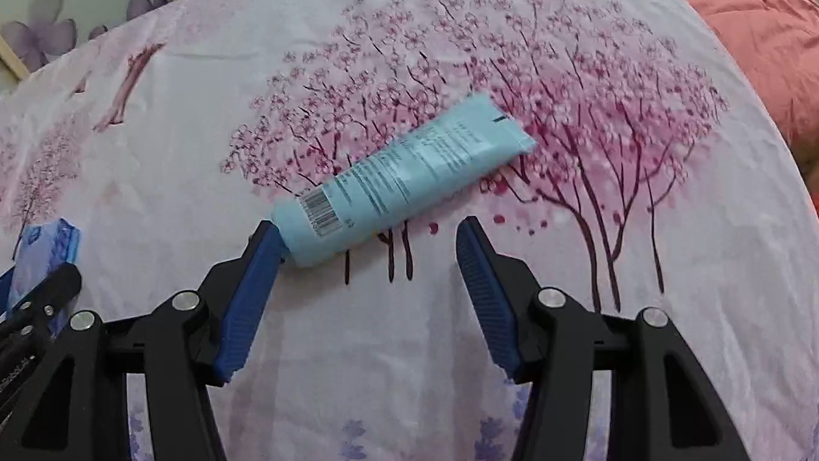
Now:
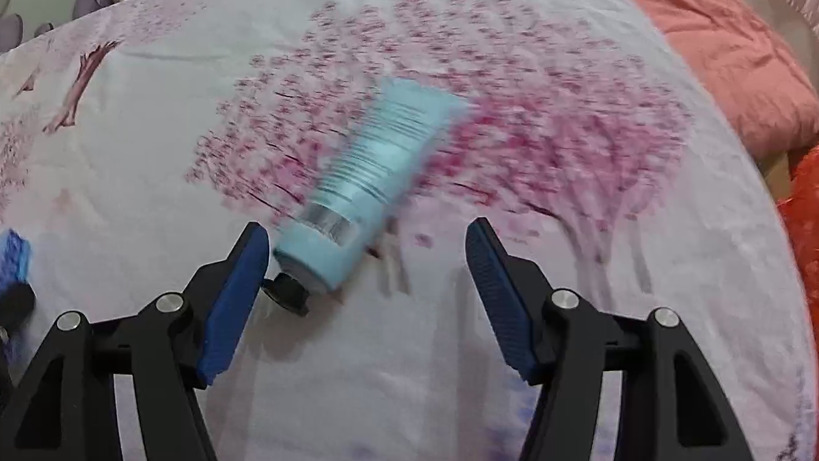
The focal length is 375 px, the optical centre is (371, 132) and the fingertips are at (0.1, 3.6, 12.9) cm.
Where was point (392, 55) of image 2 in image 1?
[416, 46]
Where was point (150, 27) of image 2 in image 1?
[191, 28]
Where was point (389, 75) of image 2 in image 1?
[412, 66]
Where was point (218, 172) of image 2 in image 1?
[249, 163]
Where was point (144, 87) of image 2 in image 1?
[186, 86]
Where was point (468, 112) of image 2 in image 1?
[486, 100]
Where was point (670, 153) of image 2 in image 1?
[698, 141]
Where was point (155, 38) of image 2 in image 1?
[196, 39]
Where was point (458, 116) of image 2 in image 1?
[475, 106]
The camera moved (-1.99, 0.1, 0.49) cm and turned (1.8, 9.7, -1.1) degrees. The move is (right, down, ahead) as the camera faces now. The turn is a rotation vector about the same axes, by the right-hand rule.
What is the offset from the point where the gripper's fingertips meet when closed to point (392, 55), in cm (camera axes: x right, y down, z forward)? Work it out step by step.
Same point in image 1: (416, 46)
Lens distortion: small
Corrected for the turn = (416, 46) rotated by (-1.8, -9.7, 1.1) degrees = (354, 59)
Parallax in x = 354 - 392 = -38 px
Pixels from centre = 354 - 371 = -17 px
Depth = (focal length * move right - pixels from centre * move ahead) / parallax = (375 * (-1.99) - (-17) * 0.49) / (-38) = (-746.25 - (-8.33)) / (-38) = -737.92 / (-38) = 19.4 cm
Right of the camera = (x - centre x) * depth / focal length = (392 - 371) * 19.4 / 375 = 1.1 cm
Down from the camera = (y - centre y) * depth / focal length = (55 - 132) * 19.4 / 375 = -4.0 cm
Offset = (right, down, depth) - fingertips = (1.1, -4.0, 19.4) - (0.1, 3.6, 12.9) = (1.0, -7.6, 6.5) cm
Would closing now pinch that exact spot? no
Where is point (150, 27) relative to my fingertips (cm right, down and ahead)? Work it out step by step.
Same point in image 1: (191, 28)
Lens distortion: too large to triangulate
Estimated depth ~ 25.1 cm
Right of the camera ~ -17.5 cm
Down from the camera ~ -8.4 cm
Offset = (right, down, depth) - fingertips = (-17.5, -8.4, 25.1) - (0.1, 3.6, 12.9) = (-17.6, -12.0, 12.2) cm
Would closing now pinch that exact spot? no
